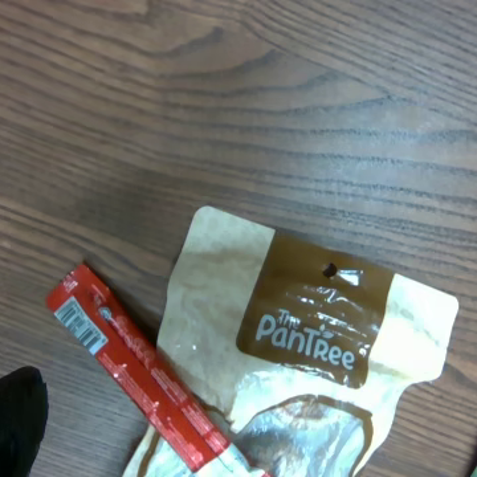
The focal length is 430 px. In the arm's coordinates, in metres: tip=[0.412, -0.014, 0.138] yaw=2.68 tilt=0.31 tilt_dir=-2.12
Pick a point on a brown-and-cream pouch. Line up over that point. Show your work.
Brown-and-cream pouch: at (301, 331)
Where the gripper would land: (257, 269)
Error right in the image: about 0.022 m
Error up in the image: about -0.031 m
Image right, in the arm's axes = (cos(yaw), sin(yaw)) = (cos(2.68), sin(2.68)) = (-0.895, 0.445)
Image up, in the arm's axes = (-sin(yaw), cos(yaw)) = (-0.445, -0.895)
Move = error right * image right + error up * image up = 0.022 * (-0.895, 0.445) + (-0.031) * (-0.445, -0.895) = (-0.006, 0.038) m
New position = tip + move = (0.412, -0.014) + (-0.006, 0.038) = (0.406, 0.024) m
Length of the move = sqrt((-0.006)^2 + 0.038^2) = 0.038 m
Lined up already (within 0.02 m)? 0.038 >= 0.02, so no
